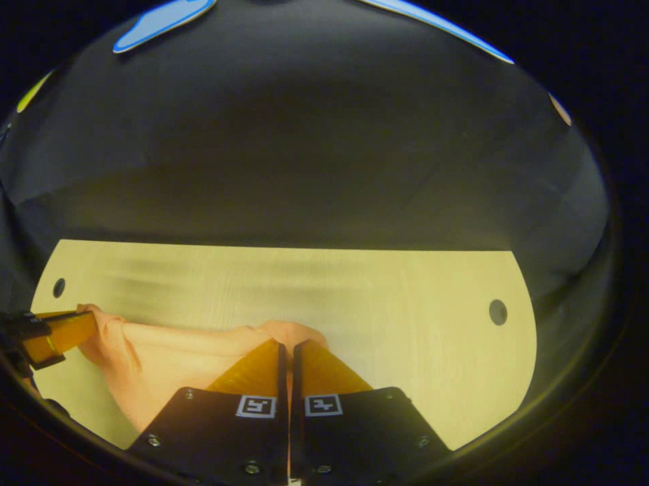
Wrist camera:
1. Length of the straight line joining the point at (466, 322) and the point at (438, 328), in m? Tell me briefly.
The distance from the point at (466, 322) to the point at (438, 328) is 0.082 m.
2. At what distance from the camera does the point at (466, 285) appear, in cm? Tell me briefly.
In camera coordinates, the point at (466, 285) has a depth of 41.3 cm.
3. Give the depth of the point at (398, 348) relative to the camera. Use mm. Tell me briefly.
The range from the camera to the point at (398, 348) is 319 mm.
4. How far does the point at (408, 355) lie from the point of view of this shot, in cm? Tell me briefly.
From the lens, the point at (408, 355) is about 30.9 cm away.
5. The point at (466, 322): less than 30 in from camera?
yes
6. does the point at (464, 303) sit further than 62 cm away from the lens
no
